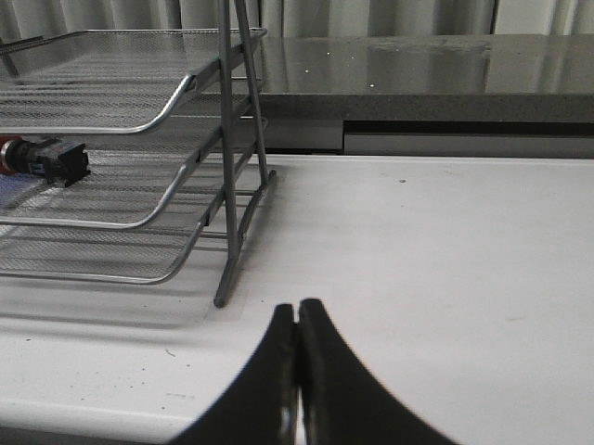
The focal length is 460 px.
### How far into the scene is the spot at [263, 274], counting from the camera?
0.435 metres

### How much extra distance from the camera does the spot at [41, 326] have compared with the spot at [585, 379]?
0.062 metres

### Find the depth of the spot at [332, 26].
1.234 metres

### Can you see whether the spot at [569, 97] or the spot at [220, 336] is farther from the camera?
the spot at [569, 97]

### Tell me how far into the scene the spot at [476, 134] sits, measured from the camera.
0.661 metres

